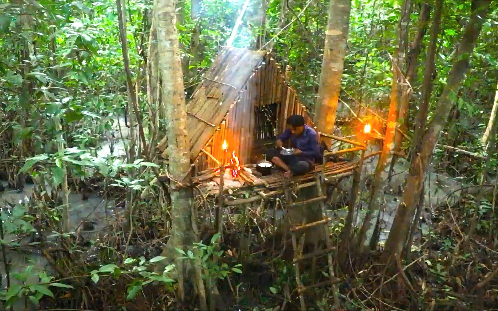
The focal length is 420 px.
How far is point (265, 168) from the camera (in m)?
4.363
